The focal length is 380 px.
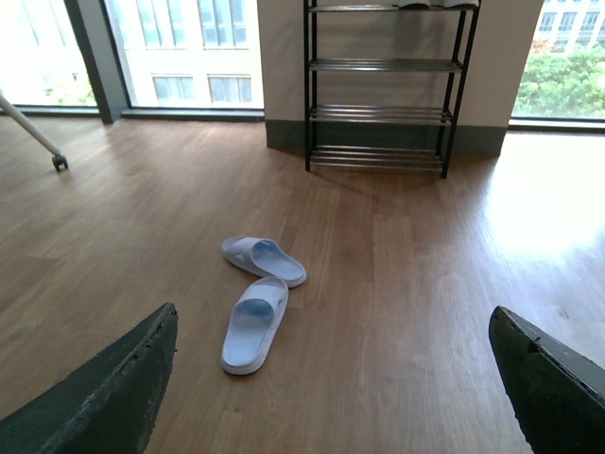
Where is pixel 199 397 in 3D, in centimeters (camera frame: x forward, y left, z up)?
(63.5, 17.4, -28.2)

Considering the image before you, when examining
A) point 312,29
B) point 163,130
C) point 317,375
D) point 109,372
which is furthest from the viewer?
point 163,130

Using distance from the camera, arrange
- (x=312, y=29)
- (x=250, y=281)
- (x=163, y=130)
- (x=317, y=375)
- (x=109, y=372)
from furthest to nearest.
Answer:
(x=163, y=130), (x=312, y=29), (x=250, y=281), (x=317, y=375), (x=109, y=372)

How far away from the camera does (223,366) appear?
665 mm

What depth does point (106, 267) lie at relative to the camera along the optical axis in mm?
918

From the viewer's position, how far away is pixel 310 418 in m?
0.601

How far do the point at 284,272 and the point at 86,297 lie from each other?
443 mm

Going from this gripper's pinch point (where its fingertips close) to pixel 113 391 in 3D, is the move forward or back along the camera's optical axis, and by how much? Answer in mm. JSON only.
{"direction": "back", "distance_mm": 30}

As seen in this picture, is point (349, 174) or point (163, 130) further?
point (163, 130)

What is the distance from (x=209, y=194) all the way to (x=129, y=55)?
1.193 metres

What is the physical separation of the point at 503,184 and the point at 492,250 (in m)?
0.427

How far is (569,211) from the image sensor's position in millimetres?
1132

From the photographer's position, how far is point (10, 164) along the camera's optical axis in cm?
143.3

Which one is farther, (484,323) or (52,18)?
(52,18)

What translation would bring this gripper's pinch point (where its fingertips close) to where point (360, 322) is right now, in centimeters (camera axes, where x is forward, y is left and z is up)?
(66.3, -11.0, -16.1)

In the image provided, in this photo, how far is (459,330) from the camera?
741mm

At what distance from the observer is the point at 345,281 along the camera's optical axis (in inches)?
34.16

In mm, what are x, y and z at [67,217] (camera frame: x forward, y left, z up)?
(1113, 700, 43)

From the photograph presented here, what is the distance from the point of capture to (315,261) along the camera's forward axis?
92.8 centimetres

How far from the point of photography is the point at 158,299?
828mm

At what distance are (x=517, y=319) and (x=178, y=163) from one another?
1.476 meters

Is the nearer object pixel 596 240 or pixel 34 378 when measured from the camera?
pixel 34 378

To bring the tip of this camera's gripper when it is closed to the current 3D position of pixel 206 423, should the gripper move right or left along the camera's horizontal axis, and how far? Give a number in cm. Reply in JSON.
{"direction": "left", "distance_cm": 16.1}

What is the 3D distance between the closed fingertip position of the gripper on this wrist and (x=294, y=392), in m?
0.596

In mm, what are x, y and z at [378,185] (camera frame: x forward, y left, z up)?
(1275, -257, 154)

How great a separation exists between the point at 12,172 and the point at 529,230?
1741 mm

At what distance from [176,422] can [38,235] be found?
29.34 inches
